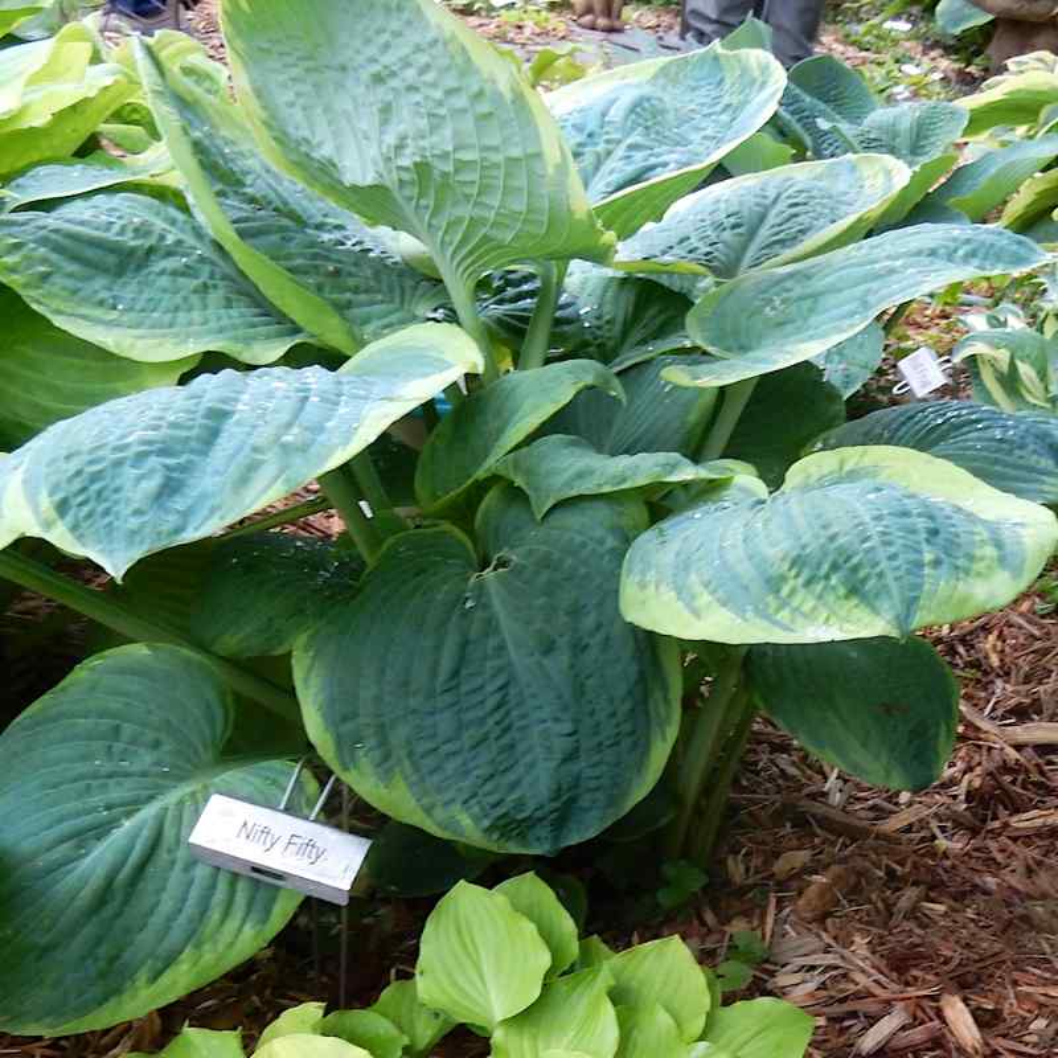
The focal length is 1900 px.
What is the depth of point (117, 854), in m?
1.028
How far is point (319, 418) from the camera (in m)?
0.927
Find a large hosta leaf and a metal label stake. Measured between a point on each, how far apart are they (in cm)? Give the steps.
Large hosta leaf: at (496, 679), depth ≈ 102.5 cm
Metal label stake: at (279, 844), depth ≈ 101.9 cm
Offset across the image ≈ 14.6 cm
Depth offset = 102.5 - 101.9 = 0.6 cm
Total distance = √(offset across the image² + depth offset²) = √(14.6² + 0.6²) = 14.6 cm
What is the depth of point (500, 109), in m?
1.038
